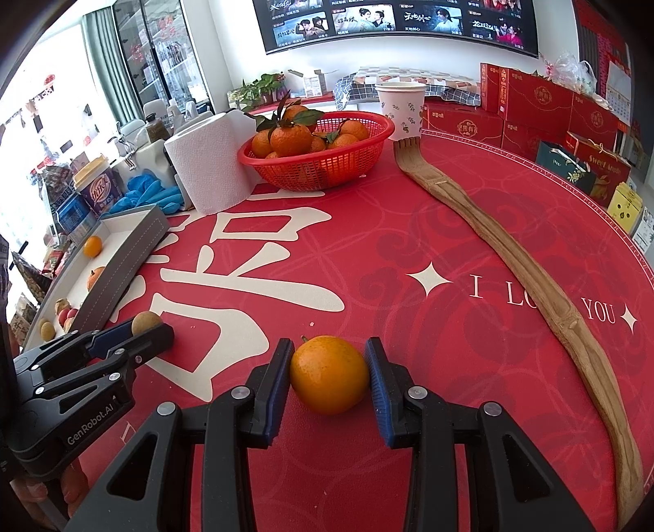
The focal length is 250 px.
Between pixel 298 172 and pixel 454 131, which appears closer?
pixel 298 172

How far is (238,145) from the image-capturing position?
0.768ft

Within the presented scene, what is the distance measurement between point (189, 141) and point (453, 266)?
0.819 ft

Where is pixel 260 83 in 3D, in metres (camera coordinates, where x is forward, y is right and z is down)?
(1.392, -0.509, -1.448)

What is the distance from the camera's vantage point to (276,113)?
0.228 m

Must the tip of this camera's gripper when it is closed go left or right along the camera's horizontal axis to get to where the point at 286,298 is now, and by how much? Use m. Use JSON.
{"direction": "left", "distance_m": 0.029}

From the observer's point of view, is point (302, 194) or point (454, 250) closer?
point (454, 250)

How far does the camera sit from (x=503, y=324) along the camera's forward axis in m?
0.121

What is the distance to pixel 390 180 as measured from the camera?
23.7 centimetres

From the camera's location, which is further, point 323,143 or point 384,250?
point 323,143

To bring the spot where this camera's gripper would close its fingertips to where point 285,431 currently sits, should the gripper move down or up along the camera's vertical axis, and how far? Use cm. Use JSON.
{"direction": "down", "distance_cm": 3.8}

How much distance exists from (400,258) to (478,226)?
0.230ft

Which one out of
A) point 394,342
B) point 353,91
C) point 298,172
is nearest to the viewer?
point 394,342

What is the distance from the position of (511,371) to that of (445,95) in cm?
149.5

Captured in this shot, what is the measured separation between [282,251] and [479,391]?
0.538 feet

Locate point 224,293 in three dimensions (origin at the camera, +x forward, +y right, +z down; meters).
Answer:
(0.174, -0.078, 0.010)

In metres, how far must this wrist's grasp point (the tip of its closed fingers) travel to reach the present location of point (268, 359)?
0.037

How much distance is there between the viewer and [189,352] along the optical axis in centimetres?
14.6

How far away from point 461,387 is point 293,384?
82 millimetres

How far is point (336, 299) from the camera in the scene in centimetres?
15.5

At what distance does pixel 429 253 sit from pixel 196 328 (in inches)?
6.74

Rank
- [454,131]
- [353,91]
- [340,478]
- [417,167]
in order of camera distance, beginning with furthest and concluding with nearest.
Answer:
[353,91] → [454,131] → [417,167] → [340,478]

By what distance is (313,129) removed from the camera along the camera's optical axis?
0.780ft

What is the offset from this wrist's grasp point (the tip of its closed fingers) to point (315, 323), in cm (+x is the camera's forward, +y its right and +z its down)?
(1.7, -0.9, -1.1)

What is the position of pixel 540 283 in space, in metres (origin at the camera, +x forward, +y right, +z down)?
(0.122, 0.138, 0.002)

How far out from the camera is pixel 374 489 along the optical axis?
0.082 m

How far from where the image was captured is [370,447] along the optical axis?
9.7cm
